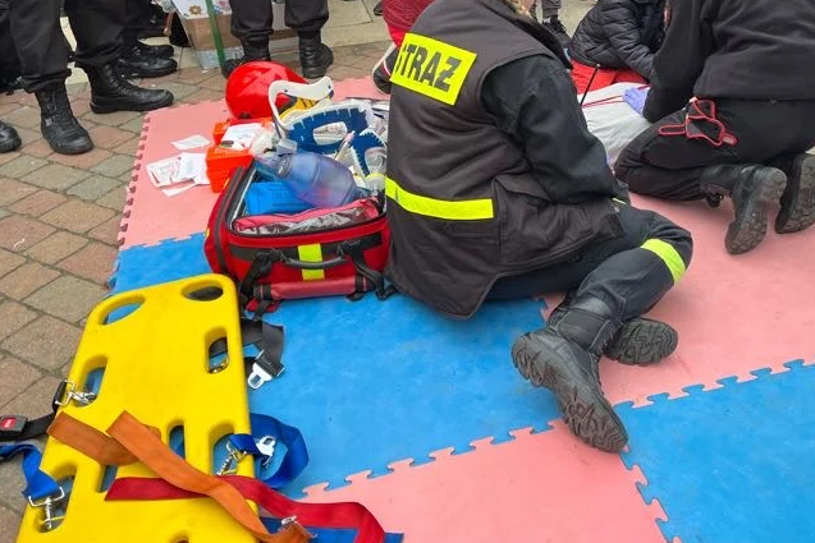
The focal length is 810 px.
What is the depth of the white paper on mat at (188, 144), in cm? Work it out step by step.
Opposite edges: (174, 148), (209, 139)
Actual size ≈ 18.1 cm
Size in the image = sqrt((209 - 174)^2 + (148 - 139)^2) = 36 px
Distance from the camera = focal length * actual size / size in the image = 810 * 18.1 / 36 = 407.3 cm
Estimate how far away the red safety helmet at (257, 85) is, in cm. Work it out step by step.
Opposite edges: (225, 83), (305, 83)
Actual size ≈ 38.2 cm
Size in the image = 305 - 225 = 80 px
Distance from the camera = focal length * actual size / size in the image = 810 * 38.2 / 80 = 386.8 cm
